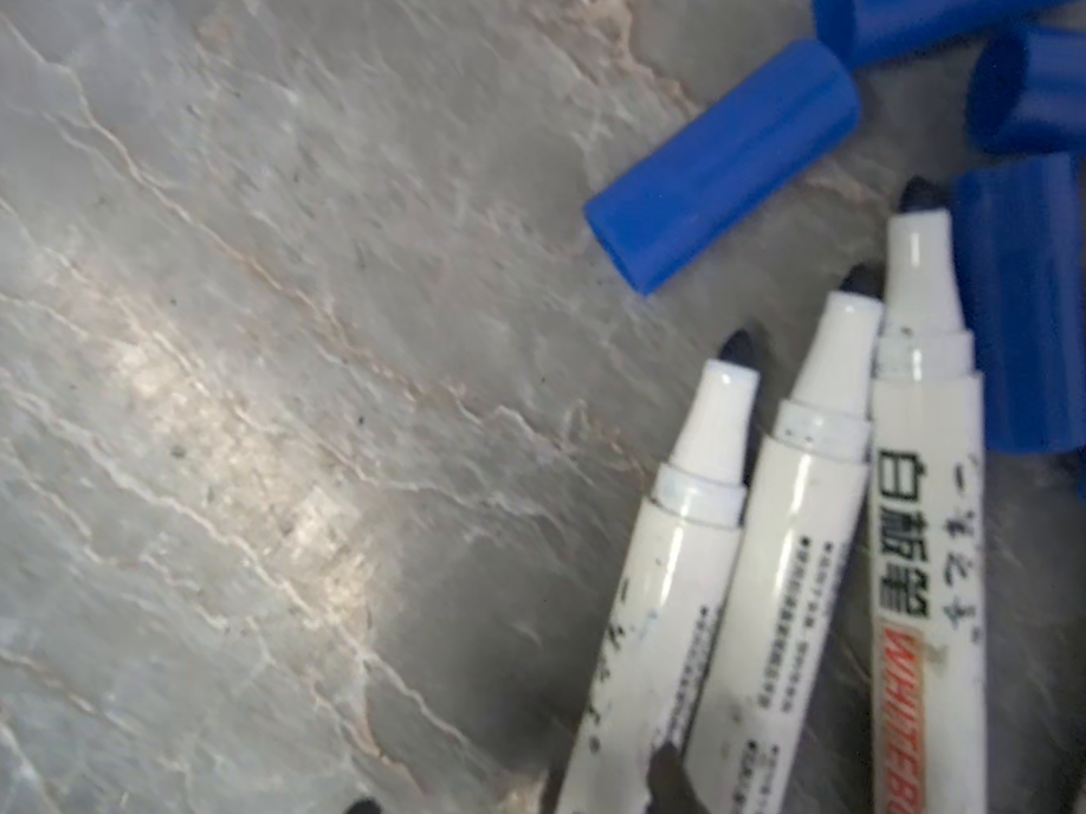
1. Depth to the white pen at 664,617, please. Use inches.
approximately 4.2 in
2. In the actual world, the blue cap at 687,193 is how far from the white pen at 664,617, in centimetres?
approximately 5.2 cm
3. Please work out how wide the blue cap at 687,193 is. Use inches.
approximately 0.5 in
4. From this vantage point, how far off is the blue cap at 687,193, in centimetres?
approximately 9.7 cm
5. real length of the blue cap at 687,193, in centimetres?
approximately 3.5 cm
